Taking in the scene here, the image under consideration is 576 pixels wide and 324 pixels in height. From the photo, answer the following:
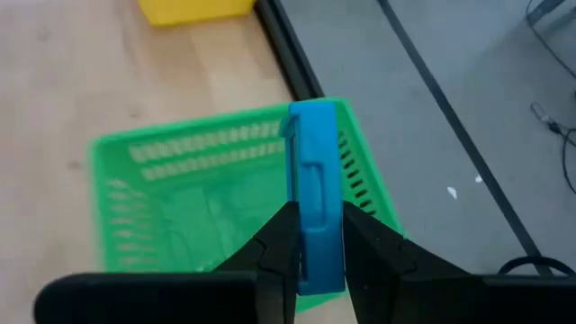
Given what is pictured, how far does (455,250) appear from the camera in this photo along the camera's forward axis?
1084 millimetres

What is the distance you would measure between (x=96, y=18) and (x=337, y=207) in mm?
250

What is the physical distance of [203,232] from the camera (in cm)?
18.7

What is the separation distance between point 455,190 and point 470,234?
17.8 cm

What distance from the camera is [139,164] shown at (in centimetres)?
16.3

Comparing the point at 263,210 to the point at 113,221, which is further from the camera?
the point at 263,210

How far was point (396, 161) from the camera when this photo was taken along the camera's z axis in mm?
1169

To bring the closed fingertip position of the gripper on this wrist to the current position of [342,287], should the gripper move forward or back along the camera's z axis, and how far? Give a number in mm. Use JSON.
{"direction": "back", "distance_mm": 21}

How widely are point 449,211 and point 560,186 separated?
67.3 cm

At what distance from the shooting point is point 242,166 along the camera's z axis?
0.667ft

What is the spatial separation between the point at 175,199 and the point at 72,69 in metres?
0.124

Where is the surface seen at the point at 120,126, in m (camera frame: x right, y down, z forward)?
(-0.117, -0.026, 0.201)

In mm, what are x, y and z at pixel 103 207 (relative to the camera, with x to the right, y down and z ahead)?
(-86, 20, 135)

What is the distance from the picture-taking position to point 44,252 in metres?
0.166

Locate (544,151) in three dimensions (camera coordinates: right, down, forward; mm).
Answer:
(1245, -61, 1413)

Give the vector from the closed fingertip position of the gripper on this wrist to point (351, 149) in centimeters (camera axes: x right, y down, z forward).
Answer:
(2.8, -2.7, 7.0)

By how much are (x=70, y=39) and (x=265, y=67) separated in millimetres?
147

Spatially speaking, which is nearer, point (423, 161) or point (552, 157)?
point (423, 161)

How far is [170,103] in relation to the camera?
0.706 ft

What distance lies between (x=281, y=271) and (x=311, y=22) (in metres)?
1.458

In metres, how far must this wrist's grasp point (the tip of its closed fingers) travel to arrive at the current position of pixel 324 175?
0.021

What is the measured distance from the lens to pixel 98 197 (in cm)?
13.3

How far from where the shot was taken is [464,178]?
3.999 feet

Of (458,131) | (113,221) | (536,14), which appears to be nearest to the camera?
(113,221)

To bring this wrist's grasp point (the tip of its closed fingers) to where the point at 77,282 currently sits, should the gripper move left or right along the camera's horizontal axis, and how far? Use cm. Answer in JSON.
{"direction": "left", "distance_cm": 3.6}

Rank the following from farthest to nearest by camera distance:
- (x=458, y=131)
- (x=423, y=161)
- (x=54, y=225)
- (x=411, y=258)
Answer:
(x=458, y=131), (x=423, y=161), (x=54, y=225), (x=411, y=258)

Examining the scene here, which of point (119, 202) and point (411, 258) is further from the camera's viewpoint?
point (119, 202)
